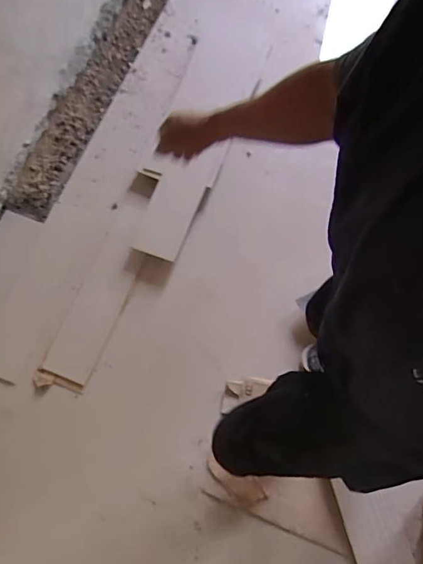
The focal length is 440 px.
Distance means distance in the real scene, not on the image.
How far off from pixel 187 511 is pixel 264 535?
227 millimetres

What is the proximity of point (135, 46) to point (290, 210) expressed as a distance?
938 mm

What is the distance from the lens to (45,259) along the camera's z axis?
1481mm

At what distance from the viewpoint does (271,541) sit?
4.004 ft

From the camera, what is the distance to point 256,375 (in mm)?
1351

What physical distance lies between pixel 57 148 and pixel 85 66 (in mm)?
333

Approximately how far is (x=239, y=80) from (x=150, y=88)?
33.8 cm

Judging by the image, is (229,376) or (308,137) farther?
(229,376)

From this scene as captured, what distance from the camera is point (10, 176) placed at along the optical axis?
1527 mm

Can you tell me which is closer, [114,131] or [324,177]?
[324,177]

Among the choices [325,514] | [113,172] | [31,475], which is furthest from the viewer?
[113,172]

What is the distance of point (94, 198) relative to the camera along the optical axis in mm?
1533

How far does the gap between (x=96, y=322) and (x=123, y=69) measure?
3.325 feet

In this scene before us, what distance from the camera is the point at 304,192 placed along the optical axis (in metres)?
1.41

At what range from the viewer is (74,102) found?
1.66 metres

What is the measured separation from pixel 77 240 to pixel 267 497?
0.99m

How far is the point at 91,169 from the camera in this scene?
5.080 ft

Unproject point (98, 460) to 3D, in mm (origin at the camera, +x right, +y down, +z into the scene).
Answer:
(-327, 518, 1287)

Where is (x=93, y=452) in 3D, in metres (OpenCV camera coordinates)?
(-0.343, 0.498, 1.301)

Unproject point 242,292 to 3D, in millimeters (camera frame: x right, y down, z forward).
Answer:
(101, 35, 1422)

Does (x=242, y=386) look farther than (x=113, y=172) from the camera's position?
No

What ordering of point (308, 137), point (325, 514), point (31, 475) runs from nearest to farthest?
1. point (308, 137)
2. point (325, 514)
3. point (31, 475)

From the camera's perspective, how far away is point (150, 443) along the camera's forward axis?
1.30m
